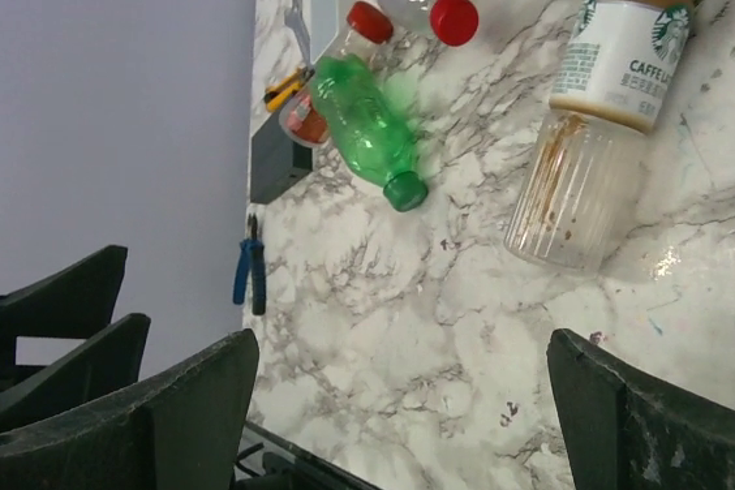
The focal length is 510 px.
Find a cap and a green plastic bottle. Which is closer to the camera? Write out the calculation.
Cap: at (452, 17), depth ≈ 34.0 cm
Green plastic bottle: at (372, 137), depth ≈ 41.0 cm
Compare the depths: 34.0 < 41.0
Closer: cap
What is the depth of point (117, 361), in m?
0.284
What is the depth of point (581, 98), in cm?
23.6
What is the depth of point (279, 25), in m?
0.748
